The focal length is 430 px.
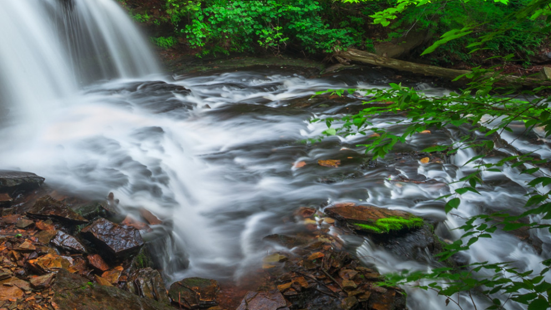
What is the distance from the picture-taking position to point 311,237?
4.44m

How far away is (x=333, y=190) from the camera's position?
5.51m

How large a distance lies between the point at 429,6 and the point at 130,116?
716 centimetres

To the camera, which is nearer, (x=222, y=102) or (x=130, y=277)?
(x=130, y=277)

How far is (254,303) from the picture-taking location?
3461 millimetres

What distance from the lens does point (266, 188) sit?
18.7 feet

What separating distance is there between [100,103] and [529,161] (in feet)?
25.2

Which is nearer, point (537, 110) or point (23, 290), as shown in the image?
point (537, 110)

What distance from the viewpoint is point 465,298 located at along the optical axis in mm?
3966

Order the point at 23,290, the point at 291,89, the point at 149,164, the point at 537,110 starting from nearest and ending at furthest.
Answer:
the point at 537,110
the point at 23,290
the point at 149,164
the point at 291,89

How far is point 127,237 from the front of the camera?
3739 mm

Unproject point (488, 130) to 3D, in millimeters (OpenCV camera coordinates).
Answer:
(929, -121, 2080)

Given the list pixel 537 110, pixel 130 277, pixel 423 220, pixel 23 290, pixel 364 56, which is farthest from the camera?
pixel 364 56

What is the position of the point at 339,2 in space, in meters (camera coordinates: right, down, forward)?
(1.84, -4.56, 12.83)

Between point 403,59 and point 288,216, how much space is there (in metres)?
8.91

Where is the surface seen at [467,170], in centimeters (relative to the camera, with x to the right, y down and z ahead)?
(249, 17, 622)

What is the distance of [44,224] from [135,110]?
15.0ft

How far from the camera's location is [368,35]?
43.2ft

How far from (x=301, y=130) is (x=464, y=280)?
5.62 m

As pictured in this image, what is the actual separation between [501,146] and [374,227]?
3772 mm

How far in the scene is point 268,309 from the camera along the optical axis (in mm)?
3411

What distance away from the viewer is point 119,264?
140 inches

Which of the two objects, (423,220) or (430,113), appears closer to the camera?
(430,113)
